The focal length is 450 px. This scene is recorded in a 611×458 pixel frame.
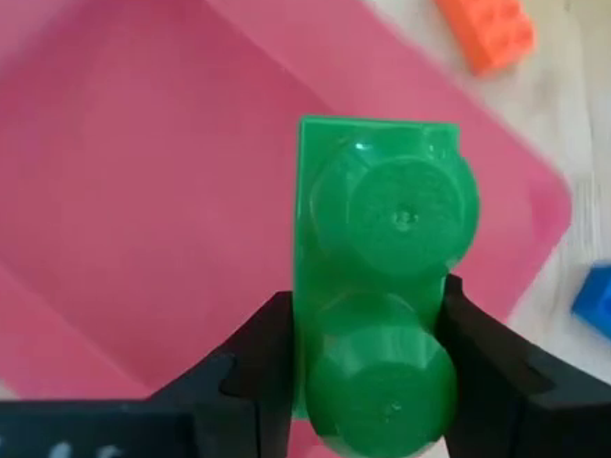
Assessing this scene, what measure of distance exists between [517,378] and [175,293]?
17.2 cm

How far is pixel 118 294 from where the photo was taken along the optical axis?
0.669ft

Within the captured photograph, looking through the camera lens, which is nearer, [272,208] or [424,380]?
[424,380]

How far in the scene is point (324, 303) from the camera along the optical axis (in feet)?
0.275

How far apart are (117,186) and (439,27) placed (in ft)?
0.651

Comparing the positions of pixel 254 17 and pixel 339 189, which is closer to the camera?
pixel 339 189

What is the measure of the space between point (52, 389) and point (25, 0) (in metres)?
0.181

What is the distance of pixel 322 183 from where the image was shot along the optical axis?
7.4 centimetres

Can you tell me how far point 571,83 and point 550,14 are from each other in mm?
46

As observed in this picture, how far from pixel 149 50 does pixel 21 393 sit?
6.66 inches

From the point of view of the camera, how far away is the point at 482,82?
0.257 metres

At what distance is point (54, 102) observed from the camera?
21.3 centimetres

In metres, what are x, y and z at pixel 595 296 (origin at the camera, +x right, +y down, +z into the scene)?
(0.152, 0.036, 0.233)

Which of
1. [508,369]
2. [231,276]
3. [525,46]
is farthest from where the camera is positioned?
[525,46]

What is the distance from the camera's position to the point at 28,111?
0.688 feet

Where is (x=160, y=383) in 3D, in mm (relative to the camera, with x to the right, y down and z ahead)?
(-65, 70, 201)

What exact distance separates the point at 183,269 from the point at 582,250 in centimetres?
21.8

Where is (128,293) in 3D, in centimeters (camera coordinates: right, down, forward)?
(-8.1, 3.0, 20.5)

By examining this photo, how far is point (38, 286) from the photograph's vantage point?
0.199 m

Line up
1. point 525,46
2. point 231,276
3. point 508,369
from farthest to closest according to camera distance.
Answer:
point 525,46 → point 231,276 → point 508,369

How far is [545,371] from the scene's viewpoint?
0.212 feet

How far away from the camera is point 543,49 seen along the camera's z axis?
269 millimetres
